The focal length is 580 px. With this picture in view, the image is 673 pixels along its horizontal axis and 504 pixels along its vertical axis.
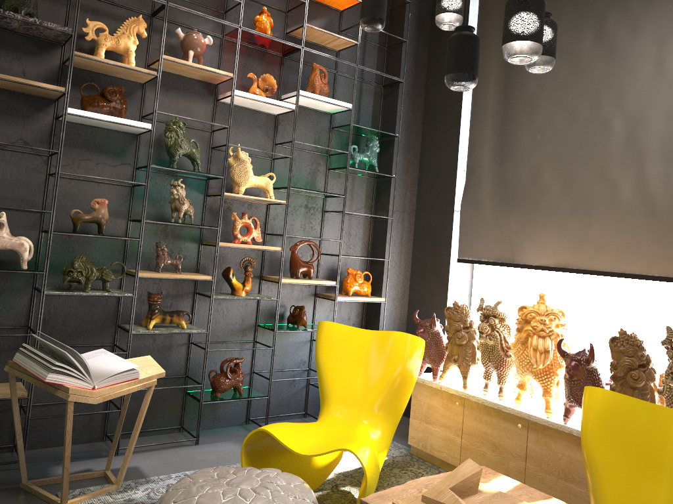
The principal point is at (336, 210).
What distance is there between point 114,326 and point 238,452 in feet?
3.65

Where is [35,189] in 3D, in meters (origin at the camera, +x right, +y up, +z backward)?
(-1.76, 0.12, -3.40)

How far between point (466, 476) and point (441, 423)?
121cm

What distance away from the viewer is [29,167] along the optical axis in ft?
11.1

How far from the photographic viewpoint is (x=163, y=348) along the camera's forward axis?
3842 millimetres

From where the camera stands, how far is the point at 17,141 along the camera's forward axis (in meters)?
3.34

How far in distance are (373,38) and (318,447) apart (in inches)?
133

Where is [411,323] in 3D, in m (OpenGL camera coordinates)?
(0.62, -0.94, -4.83)

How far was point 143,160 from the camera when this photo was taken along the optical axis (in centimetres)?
377

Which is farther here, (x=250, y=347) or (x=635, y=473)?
(x=250, y=347)

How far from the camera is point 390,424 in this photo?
10.5ft

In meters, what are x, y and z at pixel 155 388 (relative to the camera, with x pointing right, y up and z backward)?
(-1.10, -1.09, -3.54)

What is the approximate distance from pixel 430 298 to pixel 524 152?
54.7 inches

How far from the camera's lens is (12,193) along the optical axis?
3.33m

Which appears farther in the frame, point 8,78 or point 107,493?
point 8,78

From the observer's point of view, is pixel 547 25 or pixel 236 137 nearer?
pixel 547 25

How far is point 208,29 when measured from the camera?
13.2 ft

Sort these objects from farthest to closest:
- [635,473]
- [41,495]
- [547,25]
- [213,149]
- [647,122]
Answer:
[213,149] → [647,122] → [41,495] → [547,25] → [635,473]

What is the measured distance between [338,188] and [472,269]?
127 centimetres

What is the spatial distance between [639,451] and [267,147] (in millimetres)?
3059

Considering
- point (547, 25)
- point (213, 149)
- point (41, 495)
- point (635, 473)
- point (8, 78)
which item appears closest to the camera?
point (635, 473)

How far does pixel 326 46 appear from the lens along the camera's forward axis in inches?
181

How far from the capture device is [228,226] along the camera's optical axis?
13.5 ft
